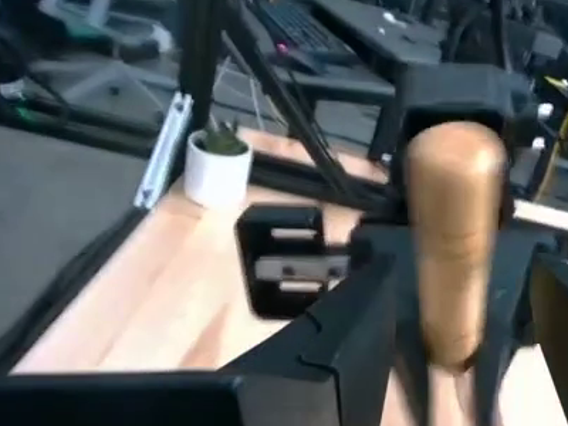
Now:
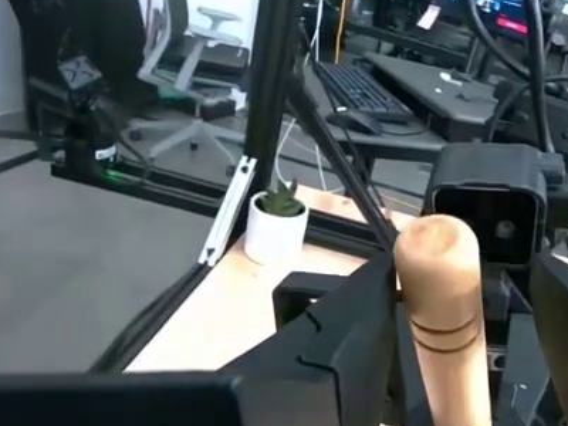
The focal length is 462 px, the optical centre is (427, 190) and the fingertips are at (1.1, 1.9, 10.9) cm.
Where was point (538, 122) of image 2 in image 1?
[498, 43]
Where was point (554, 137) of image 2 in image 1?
[512, 57]
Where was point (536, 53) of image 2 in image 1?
out of view
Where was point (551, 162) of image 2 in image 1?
[514, 82]
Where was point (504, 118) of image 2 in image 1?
[463, 40]
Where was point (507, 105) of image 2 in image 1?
[465, 27]
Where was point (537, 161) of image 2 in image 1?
[501, 80]
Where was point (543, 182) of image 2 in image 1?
[509, 100]
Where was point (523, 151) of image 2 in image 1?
[488, 71]
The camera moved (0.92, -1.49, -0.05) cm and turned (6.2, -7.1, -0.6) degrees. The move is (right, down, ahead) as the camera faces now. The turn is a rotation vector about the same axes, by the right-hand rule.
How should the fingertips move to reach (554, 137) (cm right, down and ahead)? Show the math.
In image 1: (512, 57)
Lens distortion: small
With the camera's turn undone = (512, 57) rotated by (-6.2, 7.1, 0.6) degrees = (571, 108)
Shift in y = 108 - 137 = -29 px
Pixels from centre = 108 - 190 = -82 px
Depth = (focal length * move down - pixels from centre * move ahead) / shift = (462 * (-1.49) - (-82) * (-0.05)) / (-29) = (-688.38 - 4.1) / (-29) = -692.48 / (-29) = 23.9 cm
Right of the camera = (x - centre x) * depth / focal length = (554 - 427) * 23.9 / 462 = 6.6 cm
Down from the camera = (y - centre y) * depth / focal length = (137 - 190) * 23.9 / 462 = -2.7 cm
Offset = (right, down, depth) - fingertips = (6.6, -2.7, 23.9) - (1.1, 1.9, 10.9) = (5.5, -4.6, 13.0) cm
Is that point where the fingertips would close? no
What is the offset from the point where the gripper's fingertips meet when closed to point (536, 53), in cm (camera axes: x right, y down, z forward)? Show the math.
In image 1: out of view, so can't triangulate
Estimated depth: about 21.5 cm
Right of the camera = (x - centre x) * depth / focal length = (536 - 427) * 21.5 / 462 = 5.1 cm
Down from the camera = (y - centre y) * depth / focal length = (53 - 190) * 21.5 / 462 = -6.4 cm
Offset = (right, down, depth) - fingertips = (5.1, -6.4, 21.5) - (1.1, 1.9, 10.9) = (4.0, -8.3, 10.6) cm
Is that point where the fingertips would close? no
